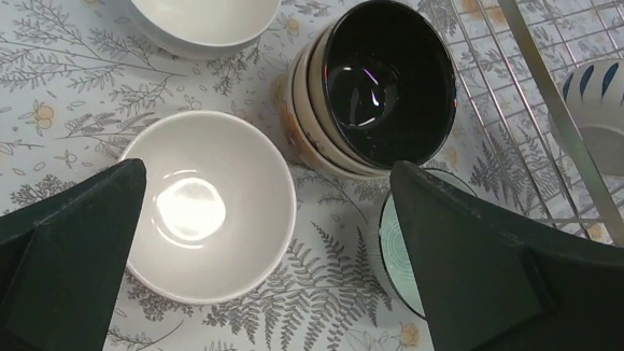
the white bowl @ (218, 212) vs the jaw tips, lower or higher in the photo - lower
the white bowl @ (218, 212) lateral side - left
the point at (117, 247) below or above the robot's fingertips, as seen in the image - below
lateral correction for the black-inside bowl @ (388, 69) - right
